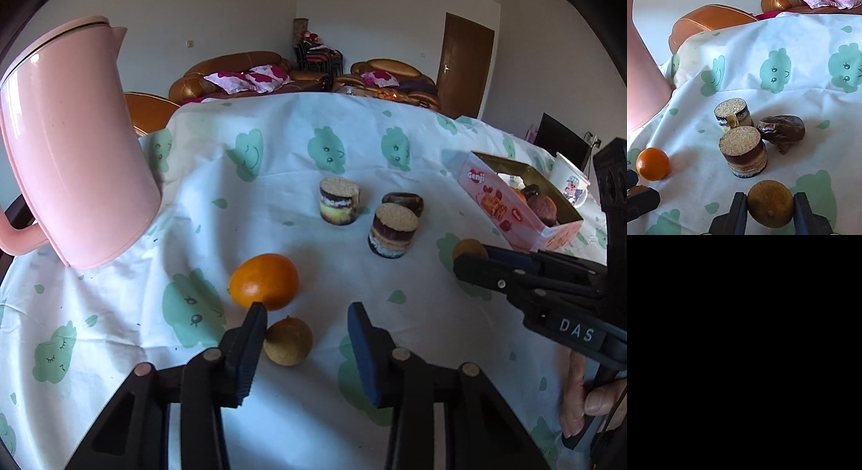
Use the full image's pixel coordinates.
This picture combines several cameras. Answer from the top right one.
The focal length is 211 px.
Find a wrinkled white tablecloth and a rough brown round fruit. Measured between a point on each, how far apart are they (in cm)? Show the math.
Wrinkled white tablecloth: pixel (834, 121), depth ≈ 18.8 cm
Rough brown round fruit: pixel (769, 207), depth ≈ 10.9 cm
Offset across the image ≈ 8.2 cm
Depth offset = 18.8 − 10.9 = 7.9 cm
Total distance = √(offset across the image² + depth offset²) = √(8.2² + 7.9²) = 11.4 cm
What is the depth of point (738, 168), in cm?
16.3
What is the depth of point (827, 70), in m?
0.232
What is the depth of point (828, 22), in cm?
23.7
